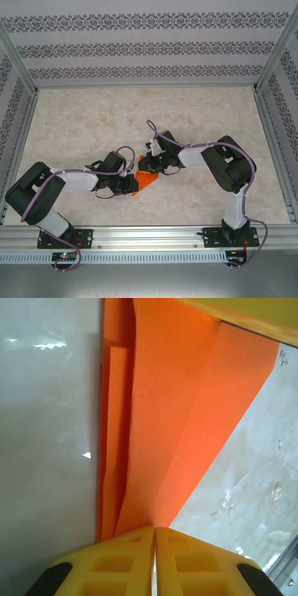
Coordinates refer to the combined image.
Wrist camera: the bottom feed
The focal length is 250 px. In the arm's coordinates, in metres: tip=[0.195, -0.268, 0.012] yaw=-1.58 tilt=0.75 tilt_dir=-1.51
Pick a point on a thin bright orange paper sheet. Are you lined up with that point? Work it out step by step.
Thin bright orange paper sheet: pixel (175, 422)
Going straight down, the gripper lands at: (152, 536)
Gap right in the picture ≈ 0.012 m
Gap up in the picture ≈ 0.043 m
Picture right, in the arm's axes = (cos(yaw), sin(yaw)) = (cos(-1.58), sin(-1.58)) = (-0.009, -1.000)
Picture up, in the arm's axes = (-sin(yaw), cos(yaw)) = (1.000, -0.009)
Move = gap right × picture right + gap up × picture up = 0.012 × (-0.009, -1.000) + 0.043 × (1.000, -0.009) = (0.043, -0.012) m
Target = tip + move = (0.195, -0.268) + (0.043, -0.012) = (0.238, -0.280) m
Length of the move = √(0.043² + (-0.012)²) = 0.045 m
Lined up (within 0.02 m)? 0.045 ≥ 0.02, so no
